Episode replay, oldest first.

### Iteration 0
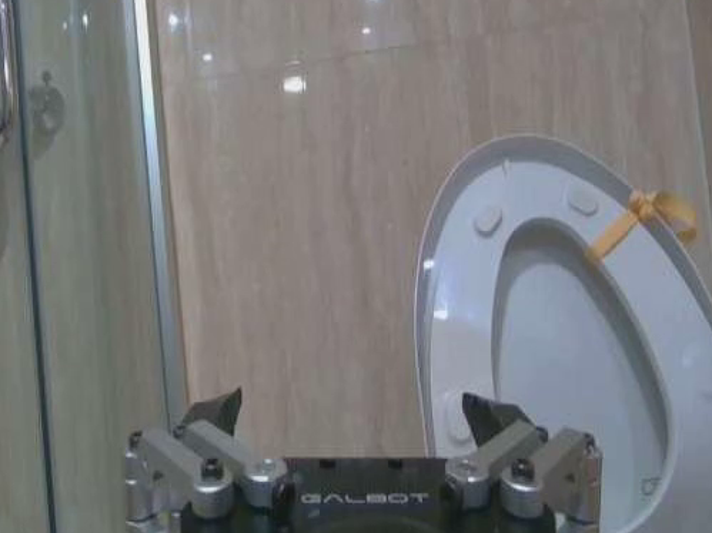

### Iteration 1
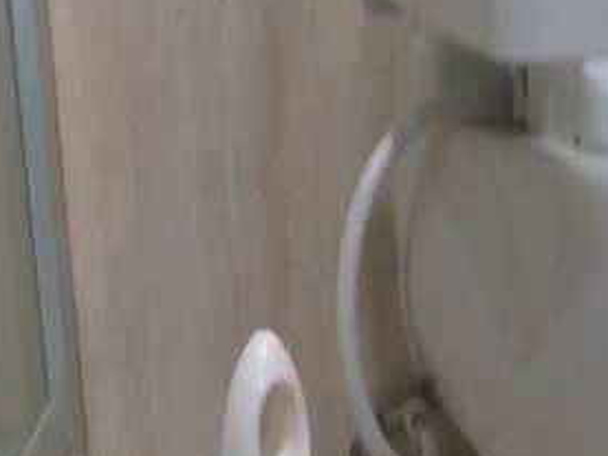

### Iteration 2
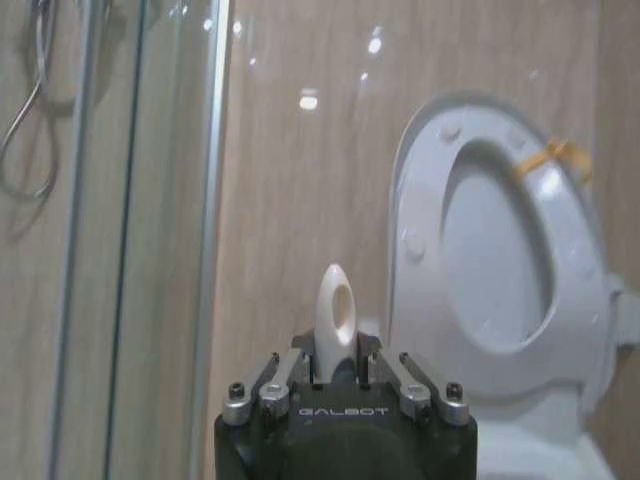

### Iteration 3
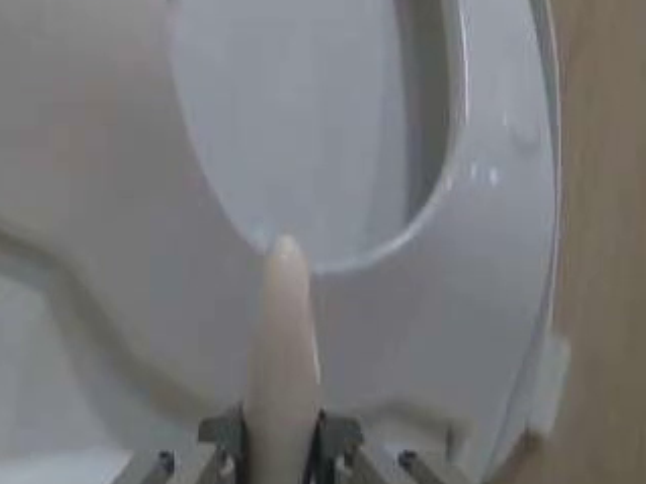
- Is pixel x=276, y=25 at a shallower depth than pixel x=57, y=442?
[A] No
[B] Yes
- [A] No
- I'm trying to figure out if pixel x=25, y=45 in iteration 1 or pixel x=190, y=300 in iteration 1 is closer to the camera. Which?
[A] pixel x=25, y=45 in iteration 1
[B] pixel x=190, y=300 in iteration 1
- [A] pixel x=25, y=45 in iteration 1
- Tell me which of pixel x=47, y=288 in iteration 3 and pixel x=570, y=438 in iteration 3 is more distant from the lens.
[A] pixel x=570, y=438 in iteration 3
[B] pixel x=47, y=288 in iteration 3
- [A] pixel x=570, y=438 in iteration 3
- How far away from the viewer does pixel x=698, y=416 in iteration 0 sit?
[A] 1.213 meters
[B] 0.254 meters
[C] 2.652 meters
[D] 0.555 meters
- [D] 0.555 meters
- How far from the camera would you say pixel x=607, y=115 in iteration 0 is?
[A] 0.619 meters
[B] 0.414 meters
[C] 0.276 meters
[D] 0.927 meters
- [D] 0.927 meters
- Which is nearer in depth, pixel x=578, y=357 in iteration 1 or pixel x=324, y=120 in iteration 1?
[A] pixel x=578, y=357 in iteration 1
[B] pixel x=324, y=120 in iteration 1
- [A] pixel x=578, y=357 in iteration 1
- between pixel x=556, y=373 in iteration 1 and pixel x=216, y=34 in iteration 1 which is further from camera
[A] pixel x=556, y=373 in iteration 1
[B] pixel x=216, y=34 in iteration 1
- [B] pixel x=216, y=34 in iteration 1
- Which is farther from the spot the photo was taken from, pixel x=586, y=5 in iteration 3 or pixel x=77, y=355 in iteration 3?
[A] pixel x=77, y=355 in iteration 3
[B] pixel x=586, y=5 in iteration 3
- [B] pixel x=586, y=5 in iteration 3
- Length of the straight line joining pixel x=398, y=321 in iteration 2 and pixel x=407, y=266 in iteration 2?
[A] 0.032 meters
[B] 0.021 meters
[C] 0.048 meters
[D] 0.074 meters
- [D] 0.074 meters
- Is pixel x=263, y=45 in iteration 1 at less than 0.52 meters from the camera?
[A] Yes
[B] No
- [B] No
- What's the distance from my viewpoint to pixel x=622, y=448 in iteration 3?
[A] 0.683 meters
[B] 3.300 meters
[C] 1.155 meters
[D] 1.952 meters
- [A] 0.683 meters
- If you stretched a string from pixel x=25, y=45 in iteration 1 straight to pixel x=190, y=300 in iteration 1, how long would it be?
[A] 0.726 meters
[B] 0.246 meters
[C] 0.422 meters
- [B] 0.246 meters
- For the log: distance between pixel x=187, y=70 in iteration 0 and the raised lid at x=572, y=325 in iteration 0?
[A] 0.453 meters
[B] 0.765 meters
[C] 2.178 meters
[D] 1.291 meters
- [B] 0.765 meters
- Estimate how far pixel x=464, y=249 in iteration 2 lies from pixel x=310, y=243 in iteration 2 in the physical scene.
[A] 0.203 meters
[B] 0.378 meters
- [B] 0.378 meters
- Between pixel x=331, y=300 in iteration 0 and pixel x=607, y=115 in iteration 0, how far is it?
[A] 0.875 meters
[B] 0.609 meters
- [B] 0.609 meters
